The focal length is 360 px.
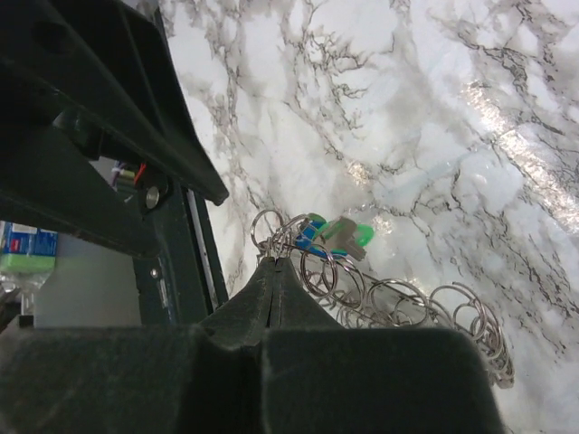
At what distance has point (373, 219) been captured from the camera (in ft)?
0.909

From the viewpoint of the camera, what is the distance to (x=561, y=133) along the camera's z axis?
0.684 ft

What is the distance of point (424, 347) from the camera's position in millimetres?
33

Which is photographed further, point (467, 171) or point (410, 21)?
point (410, 21)

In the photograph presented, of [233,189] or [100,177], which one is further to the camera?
[233,189]

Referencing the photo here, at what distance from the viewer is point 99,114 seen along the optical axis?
11.1cm

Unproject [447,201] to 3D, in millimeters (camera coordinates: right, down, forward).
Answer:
(107, -12, 244)

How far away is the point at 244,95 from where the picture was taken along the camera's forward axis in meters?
0.397

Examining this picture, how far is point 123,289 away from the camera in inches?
19.52

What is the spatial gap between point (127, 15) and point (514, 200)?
0.228m

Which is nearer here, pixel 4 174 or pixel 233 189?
pixel 4 174

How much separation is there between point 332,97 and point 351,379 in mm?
316

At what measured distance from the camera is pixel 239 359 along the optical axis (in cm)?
4.7

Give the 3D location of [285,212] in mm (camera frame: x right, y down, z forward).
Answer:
(-6, -6, 335)

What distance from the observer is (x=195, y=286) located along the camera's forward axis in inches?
15.79

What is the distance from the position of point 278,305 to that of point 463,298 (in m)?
0.180

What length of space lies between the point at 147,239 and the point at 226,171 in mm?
246
